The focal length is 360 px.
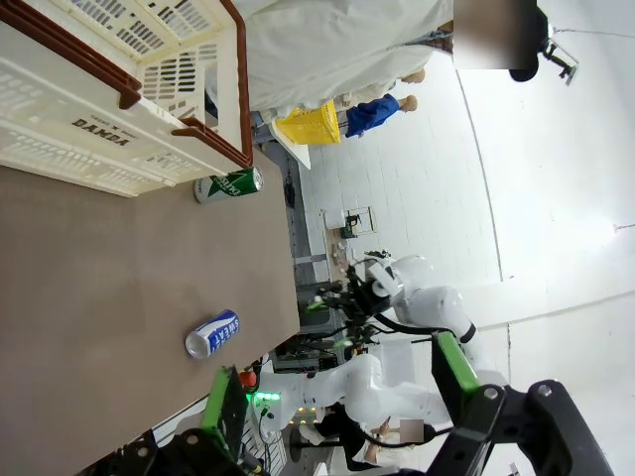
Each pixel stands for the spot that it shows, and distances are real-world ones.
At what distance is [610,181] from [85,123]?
555.5 centimetres

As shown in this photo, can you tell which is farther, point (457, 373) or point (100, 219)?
point (100, 219)

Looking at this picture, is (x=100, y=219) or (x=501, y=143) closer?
(x=100, y=219)

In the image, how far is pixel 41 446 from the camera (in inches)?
10.13

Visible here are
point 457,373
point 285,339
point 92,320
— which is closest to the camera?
point 457,373

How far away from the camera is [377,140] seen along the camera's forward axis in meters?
4.779

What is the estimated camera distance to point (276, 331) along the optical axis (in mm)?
1016

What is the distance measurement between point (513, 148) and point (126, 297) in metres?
4.969

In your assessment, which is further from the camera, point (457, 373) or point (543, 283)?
point (543, 283)

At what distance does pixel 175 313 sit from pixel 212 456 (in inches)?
20.62

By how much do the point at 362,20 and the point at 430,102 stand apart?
4496 mm

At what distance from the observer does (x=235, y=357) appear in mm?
747

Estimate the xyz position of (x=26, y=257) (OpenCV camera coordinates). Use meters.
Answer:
(-0.320, 0.001, 0.290)

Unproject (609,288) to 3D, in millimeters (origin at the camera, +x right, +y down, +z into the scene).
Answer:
(3878, 425, 3764)

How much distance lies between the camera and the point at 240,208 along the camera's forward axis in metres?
0.867

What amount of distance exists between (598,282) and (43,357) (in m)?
5.349

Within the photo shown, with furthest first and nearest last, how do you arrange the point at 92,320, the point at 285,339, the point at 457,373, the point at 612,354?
the point at 612,354, the point at 285,339, the point at 92,320, the point at 457,373

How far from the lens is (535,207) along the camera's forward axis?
4.150 metres

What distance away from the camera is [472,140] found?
4.399m

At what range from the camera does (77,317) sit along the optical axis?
14.08 inches

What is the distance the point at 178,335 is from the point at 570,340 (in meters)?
5.005

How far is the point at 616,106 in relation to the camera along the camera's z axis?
3672mm

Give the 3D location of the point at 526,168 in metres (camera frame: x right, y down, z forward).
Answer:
(2.713, -1.191, 4.185)
